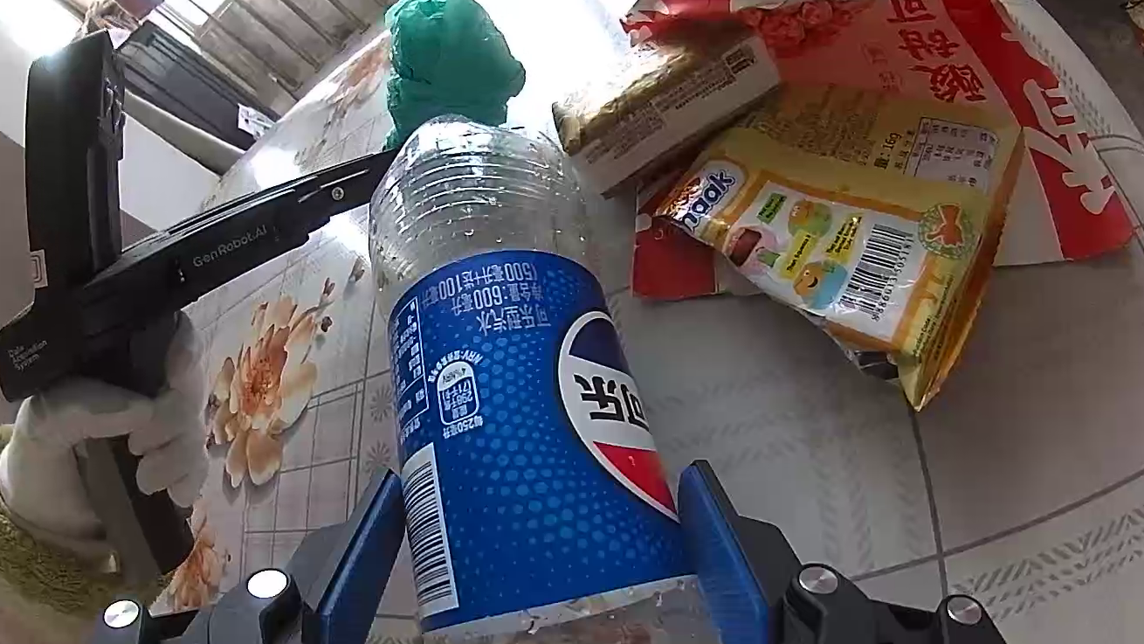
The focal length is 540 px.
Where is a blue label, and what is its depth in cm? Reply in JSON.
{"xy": [536, 495], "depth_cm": 9.3}
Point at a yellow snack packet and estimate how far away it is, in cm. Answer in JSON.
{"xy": [861, 207], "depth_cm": 12.2}
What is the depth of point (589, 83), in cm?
17.8
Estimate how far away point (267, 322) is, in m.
0.329
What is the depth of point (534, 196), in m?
0.135
